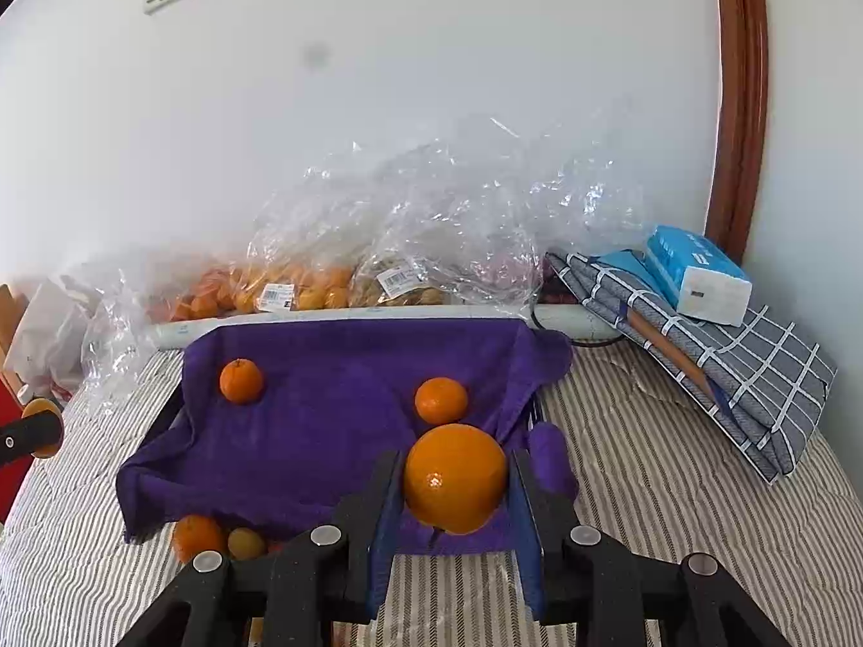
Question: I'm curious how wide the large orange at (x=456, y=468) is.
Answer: 2.8cm

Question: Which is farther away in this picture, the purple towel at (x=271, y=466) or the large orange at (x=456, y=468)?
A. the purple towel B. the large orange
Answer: A

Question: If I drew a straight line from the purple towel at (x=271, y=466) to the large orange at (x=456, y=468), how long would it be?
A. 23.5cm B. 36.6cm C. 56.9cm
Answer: A

